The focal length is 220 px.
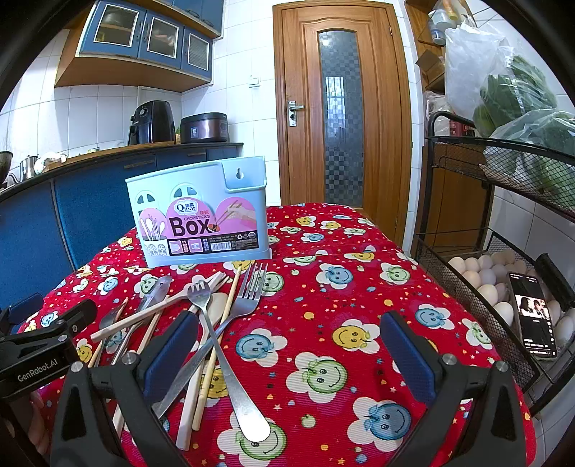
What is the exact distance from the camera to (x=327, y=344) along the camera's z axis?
5.96 inches

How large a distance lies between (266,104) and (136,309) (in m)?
1.467

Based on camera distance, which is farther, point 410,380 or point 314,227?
point 314,227

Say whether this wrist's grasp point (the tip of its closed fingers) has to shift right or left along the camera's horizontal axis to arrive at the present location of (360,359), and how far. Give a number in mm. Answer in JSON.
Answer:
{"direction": "right", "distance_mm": 49}

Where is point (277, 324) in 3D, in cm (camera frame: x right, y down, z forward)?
(-0.9, 6.3, 17.9)

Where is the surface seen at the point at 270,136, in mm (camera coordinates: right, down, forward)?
(-117, -755, 1330)

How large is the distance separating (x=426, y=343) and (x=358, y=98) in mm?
1467

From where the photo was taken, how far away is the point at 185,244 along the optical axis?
0.262 metres

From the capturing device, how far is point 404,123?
42.19 inches

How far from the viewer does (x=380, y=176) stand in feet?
4.160

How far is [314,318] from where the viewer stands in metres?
0.182

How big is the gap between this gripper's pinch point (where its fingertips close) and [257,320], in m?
0.064

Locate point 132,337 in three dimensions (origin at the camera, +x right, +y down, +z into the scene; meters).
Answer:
(-0.142, 0.080, 0.152)

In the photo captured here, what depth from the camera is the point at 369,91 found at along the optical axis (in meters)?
1.045

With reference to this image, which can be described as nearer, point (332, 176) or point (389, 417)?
point (389, 417)

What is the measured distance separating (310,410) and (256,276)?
0.158 meters

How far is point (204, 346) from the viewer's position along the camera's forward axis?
0.151 meters

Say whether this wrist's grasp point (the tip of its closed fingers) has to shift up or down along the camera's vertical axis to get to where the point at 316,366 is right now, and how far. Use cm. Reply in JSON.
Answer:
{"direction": "down", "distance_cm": 4.3}

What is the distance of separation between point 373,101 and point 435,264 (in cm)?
122.4

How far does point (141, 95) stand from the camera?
925 millimetres

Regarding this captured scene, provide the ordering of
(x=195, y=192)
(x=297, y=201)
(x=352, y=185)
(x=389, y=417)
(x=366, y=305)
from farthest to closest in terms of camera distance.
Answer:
(x=297, y=201)
(x=352, y=185)
(x=195, y=192)
(x=366, y=305)
(x=389, y=417)

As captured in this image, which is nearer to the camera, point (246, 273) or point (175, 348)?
point (175, 348)

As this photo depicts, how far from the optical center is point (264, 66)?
110.9 centimetres

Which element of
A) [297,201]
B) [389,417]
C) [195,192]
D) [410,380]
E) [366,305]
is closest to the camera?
[410,380]

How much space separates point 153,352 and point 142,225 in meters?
0.244

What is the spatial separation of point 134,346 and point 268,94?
1.538 meters

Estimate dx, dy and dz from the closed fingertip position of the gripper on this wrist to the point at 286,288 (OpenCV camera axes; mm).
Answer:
(-3, 4, 95)
